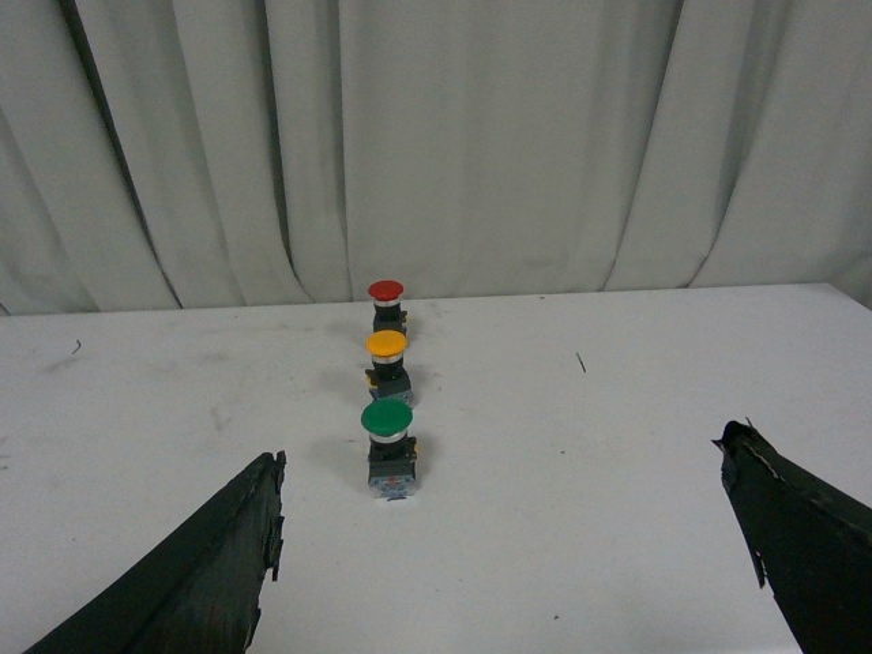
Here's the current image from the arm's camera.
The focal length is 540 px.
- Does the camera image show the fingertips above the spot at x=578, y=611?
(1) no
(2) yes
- (2)
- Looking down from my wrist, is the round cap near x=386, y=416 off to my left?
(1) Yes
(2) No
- (1)
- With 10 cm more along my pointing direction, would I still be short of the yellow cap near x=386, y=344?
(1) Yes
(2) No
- (1)
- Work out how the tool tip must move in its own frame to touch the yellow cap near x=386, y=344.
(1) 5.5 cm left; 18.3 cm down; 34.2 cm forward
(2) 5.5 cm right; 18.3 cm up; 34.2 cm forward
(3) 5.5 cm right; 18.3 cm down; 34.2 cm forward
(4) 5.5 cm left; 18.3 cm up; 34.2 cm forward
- (1)
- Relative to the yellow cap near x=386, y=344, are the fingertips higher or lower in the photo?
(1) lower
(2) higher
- (1)
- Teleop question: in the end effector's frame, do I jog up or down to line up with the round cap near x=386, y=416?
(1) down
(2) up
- (1)
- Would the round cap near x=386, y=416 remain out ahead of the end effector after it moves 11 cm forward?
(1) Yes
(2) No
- (1)
